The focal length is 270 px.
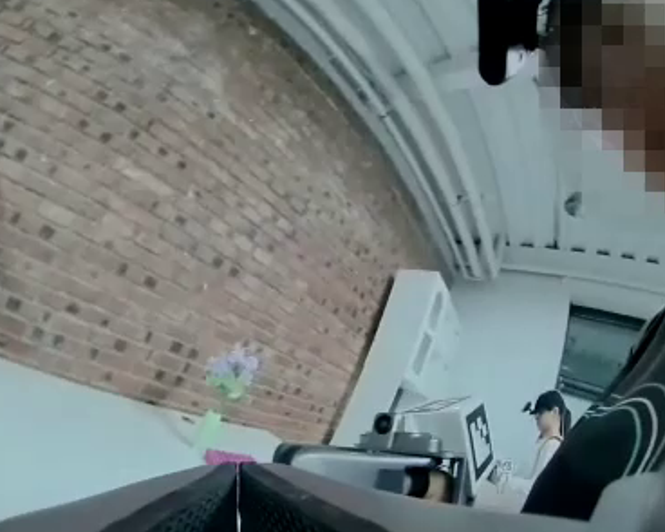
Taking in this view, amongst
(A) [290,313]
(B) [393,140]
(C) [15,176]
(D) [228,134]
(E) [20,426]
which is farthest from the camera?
(B) [393,140]

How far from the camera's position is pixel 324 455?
0.470ft

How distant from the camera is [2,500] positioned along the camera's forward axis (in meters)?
0.094

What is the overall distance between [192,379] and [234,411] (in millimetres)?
290

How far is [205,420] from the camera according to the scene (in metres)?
0.640

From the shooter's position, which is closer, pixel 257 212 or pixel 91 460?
pixel 91 460

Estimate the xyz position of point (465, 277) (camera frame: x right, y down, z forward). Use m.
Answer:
(1.442, 0.085, 3.066)

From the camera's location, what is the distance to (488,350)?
2.702m

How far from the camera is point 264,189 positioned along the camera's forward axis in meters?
1.190

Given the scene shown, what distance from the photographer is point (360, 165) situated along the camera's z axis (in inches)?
68.72

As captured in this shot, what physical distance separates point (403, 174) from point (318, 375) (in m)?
1.579

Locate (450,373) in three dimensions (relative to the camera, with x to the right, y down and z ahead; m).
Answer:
(1.143, 0.930, 2.474)

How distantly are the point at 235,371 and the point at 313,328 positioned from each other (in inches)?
29.35

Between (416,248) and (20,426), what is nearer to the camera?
(20,426)

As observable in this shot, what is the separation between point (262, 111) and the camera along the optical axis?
1.192 m

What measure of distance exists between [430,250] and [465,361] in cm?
115.7

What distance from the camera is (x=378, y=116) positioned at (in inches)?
67.95

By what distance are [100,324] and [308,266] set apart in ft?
3.218

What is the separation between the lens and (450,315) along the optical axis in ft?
7.208

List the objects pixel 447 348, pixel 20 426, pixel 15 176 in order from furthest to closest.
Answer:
pixel 447 348, pixel 15 176, pixel 20 426

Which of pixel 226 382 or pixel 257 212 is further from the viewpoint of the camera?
pixel 257 212

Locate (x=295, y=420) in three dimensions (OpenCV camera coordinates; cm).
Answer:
(-16.7, 85.7, 136.9)

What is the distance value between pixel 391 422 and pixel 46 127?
1.135 meters
